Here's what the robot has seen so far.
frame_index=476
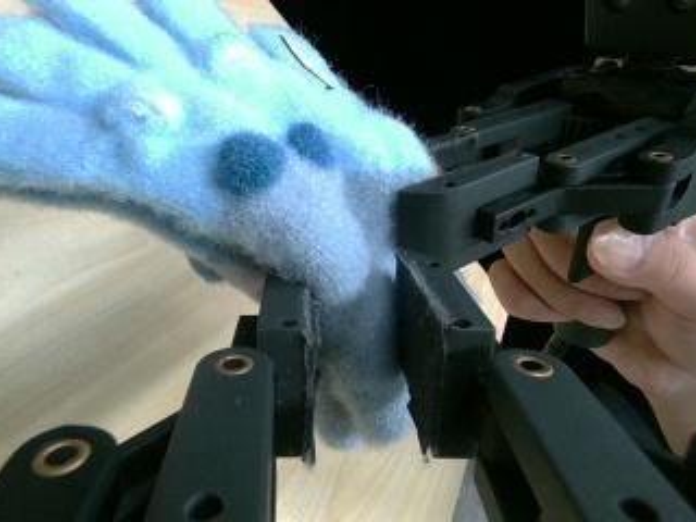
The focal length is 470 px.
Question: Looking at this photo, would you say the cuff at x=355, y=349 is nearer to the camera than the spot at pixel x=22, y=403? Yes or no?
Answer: yes

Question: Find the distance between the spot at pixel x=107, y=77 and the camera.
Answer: 0.080 meters

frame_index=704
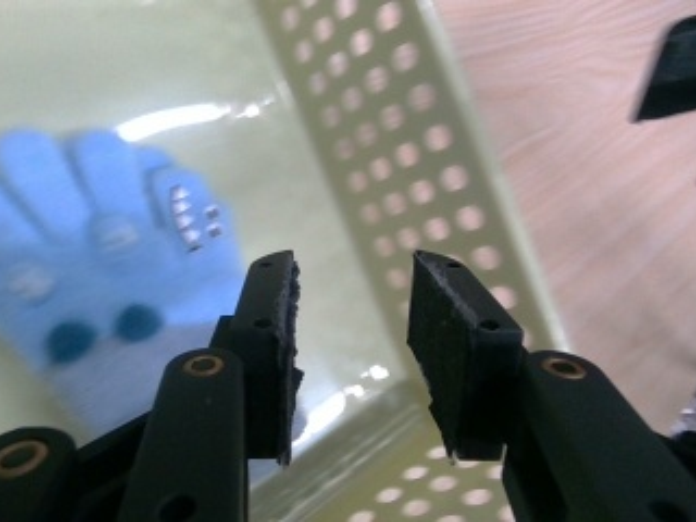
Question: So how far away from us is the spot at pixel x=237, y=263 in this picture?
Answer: 0.172 meters

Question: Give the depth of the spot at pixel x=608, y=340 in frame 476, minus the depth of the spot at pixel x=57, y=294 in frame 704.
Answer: 0.075 meters

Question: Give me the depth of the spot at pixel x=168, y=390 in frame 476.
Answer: 0.198 meters

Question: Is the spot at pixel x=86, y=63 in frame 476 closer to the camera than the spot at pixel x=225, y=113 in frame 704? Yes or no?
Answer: yes

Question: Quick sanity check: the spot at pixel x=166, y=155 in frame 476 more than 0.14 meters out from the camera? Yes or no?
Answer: no

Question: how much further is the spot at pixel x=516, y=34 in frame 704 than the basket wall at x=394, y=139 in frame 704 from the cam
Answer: 0.154 meters

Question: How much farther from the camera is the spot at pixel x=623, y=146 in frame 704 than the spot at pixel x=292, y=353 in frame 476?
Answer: 0.319 meters

